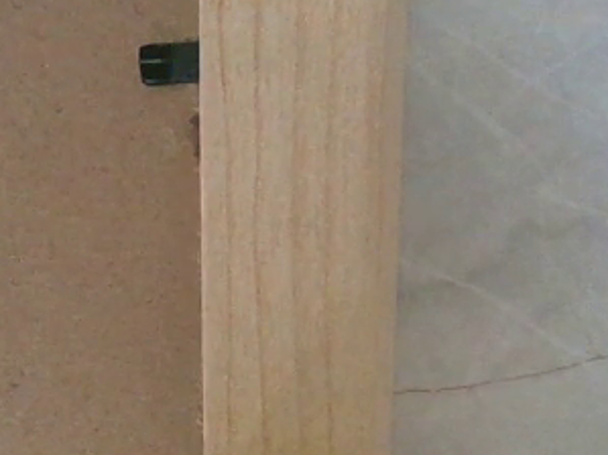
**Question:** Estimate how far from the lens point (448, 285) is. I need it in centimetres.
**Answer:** ~10.2 cm

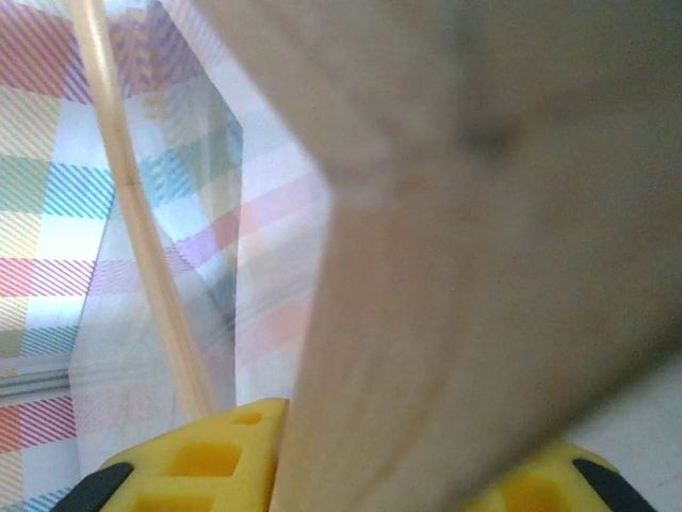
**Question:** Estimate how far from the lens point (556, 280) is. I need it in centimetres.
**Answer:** ~14.8 cm

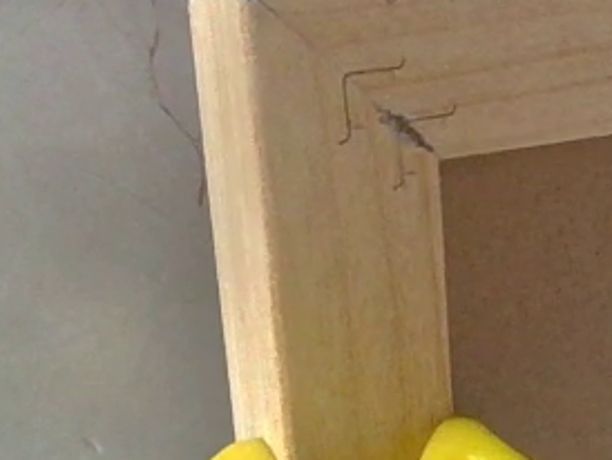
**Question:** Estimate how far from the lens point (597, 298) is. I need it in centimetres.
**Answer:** ~11.4 cm

